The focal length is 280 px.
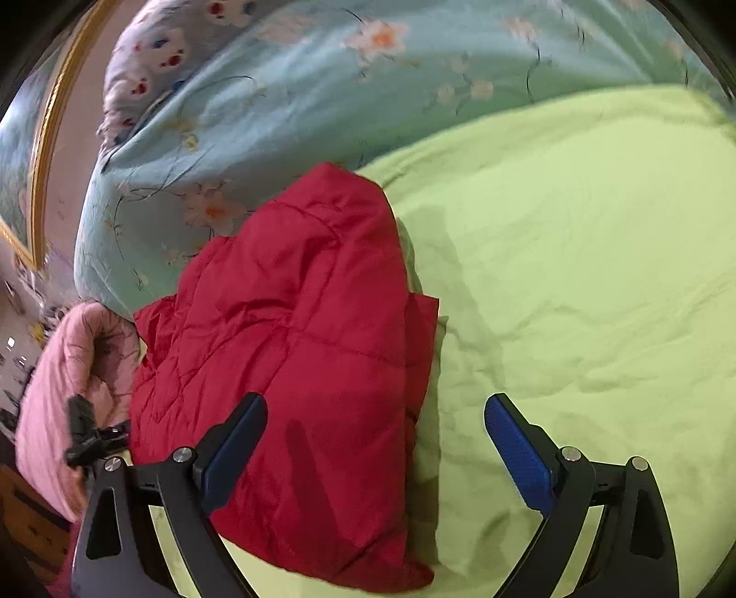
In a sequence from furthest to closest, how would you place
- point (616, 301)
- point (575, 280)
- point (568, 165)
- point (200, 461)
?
point (568, 165), point (575, 280), point (616, 301), point (200, 461)

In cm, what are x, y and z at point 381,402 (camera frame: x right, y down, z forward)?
(0.4, 4.5, 14.2)

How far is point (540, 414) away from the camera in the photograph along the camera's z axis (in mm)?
128

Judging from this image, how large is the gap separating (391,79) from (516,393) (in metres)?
0.326

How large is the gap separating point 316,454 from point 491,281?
155mm

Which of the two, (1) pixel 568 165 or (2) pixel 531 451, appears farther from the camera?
(1) pixel 568 165

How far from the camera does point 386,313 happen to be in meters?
0.170

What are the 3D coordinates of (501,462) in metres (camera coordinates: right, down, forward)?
(0.069, 0.080, 0.128)

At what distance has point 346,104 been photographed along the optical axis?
25.6 centimetres

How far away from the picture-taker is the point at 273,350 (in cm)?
16.8

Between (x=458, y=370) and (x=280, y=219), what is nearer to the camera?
(x=458, y=370)

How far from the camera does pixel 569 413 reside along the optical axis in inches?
4.62

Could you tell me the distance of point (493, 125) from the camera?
0.777 feet

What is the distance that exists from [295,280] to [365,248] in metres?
0.054

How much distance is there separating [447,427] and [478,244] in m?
0.135

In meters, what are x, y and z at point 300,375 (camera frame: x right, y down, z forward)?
(-0.041, 0.034, 0.153)

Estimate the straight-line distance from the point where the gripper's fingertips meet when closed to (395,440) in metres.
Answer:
0.033

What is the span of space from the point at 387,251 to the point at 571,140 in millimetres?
222

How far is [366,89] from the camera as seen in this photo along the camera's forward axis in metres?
0.243

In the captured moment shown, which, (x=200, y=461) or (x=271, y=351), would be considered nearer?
(x=200, y=461)

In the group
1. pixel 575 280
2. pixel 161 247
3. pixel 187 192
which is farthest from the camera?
pixel 161 247

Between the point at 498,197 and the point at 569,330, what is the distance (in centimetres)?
13.0

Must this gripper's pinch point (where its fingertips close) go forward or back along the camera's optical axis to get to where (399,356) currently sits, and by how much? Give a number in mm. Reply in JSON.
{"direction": "forward", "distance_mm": 30}

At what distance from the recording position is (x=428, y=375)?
0.171 m

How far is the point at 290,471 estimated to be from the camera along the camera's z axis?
0.125m

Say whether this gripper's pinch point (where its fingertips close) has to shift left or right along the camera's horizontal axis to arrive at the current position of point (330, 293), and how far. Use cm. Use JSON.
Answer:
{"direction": "left", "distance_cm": 2.8}

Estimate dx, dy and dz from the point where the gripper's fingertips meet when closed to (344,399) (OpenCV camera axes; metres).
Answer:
(-0.016, 0.007, 0.011)
